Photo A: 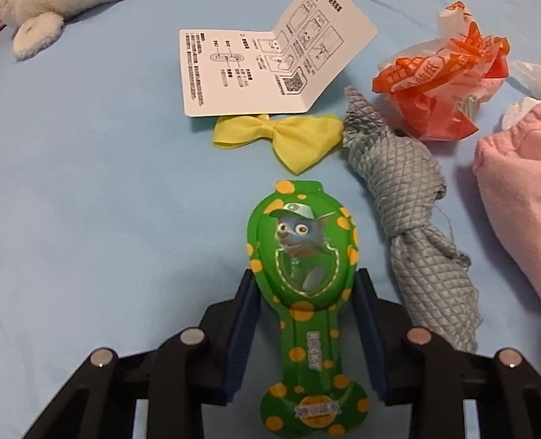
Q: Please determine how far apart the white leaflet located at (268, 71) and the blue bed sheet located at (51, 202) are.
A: 15.4 centimetres
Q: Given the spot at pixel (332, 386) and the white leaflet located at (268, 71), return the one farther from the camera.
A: the white leaflet located at (268, 71)
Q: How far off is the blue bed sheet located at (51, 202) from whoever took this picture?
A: 15.0 centimetres
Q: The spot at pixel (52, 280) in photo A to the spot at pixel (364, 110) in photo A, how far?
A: 18.0 centimetres
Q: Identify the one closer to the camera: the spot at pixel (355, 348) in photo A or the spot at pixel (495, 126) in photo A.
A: the spot at pixel (355, 348) in photo A
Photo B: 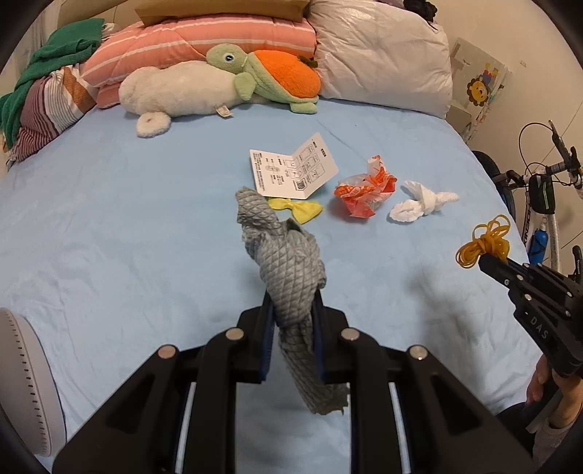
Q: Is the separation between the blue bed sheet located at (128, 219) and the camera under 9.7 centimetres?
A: nope
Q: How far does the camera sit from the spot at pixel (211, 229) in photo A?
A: 13.8 centimetres
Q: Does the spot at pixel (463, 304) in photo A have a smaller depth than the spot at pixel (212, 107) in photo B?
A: yep
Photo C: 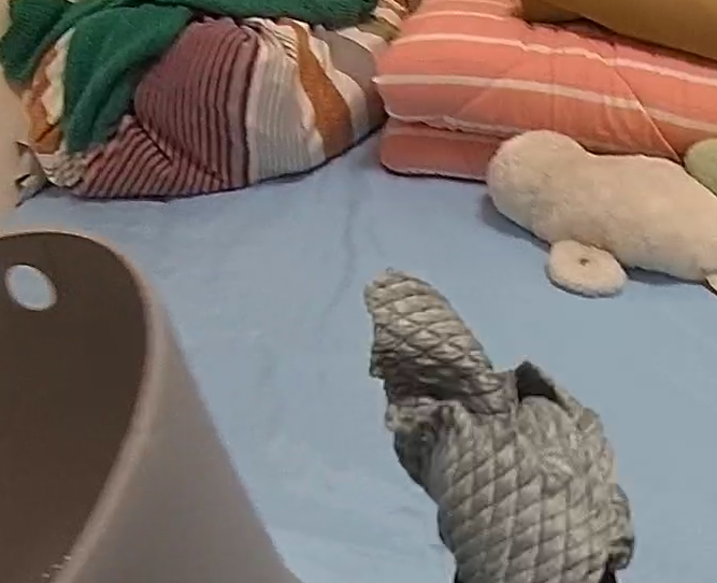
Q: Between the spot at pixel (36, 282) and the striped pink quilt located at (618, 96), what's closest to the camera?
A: the spot at pixel (36, 282)
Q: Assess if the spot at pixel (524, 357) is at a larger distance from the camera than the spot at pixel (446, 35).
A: nope
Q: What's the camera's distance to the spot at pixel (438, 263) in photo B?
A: 27.6 centimetres
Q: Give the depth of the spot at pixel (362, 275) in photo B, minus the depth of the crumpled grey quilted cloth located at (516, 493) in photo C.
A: 15.5 centimetres
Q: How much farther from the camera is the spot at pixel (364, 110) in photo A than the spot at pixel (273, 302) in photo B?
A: 3.4 centimetres
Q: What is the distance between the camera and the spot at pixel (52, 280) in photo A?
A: 13.2 centimetres
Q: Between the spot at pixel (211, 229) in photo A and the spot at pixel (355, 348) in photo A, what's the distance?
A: 8.1 centimetres
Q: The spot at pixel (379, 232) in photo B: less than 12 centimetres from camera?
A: nope
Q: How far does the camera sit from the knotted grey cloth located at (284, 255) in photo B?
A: 10.4 centimetres
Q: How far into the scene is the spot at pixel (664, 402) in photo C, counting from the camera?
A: 50.0 centimetres
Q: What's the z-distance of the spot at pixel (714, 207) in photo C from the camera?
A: 60.8 centimetres
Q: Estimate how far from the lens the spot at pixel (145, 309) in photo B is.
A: 19.4 centimetres
